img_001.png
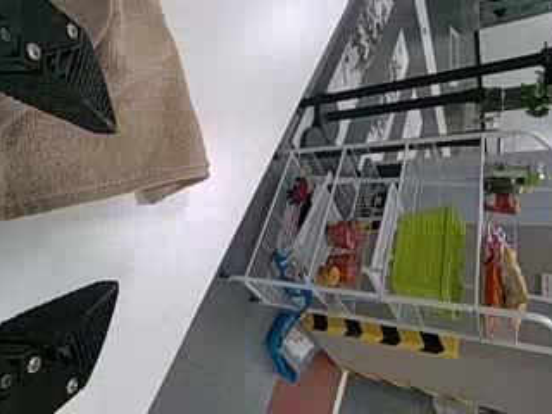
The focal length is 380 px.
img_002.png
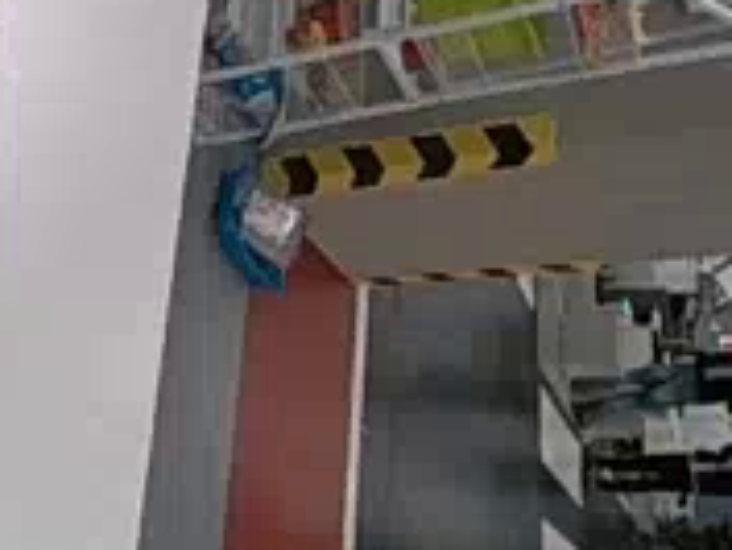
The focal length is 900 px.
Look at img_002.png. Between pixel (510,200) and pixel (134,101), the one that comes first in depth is pixel (134,101).
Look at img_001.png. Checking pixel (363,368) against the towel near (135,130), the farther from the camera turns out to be pixel (363,368).
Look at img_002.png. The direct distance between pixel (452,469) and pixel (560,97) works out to 8.3 ft.
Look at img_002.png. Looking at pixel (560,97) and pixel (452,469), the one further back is pixel (452,469).
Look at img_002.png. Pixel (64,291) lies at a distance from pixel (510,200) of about 7.4 ft.
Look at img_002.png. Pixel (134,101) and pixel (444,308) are 13.2 ft apart.
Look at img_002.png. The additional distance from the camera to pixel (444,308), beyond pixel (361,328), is 3.7 ft.
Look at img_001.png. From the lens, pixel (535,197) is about 6.1 ft away.
